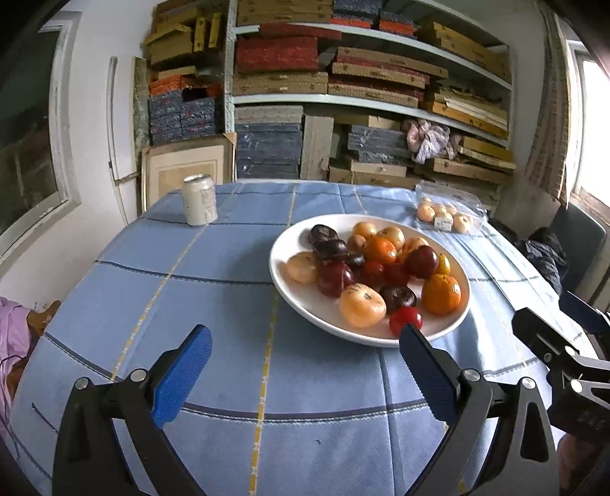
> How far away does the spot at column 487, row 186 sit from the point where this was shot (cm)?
around 121.1 cm
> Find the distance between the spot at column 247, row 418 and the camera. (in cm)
around 15.6 cm
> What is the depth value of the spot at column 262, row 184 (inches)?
around 24.6 in
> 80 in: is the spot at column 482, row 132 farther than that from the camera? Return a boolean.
false
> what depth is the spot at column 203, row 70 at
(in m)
around 1.183 m
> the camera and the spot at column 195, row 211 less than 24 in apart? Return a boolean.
true
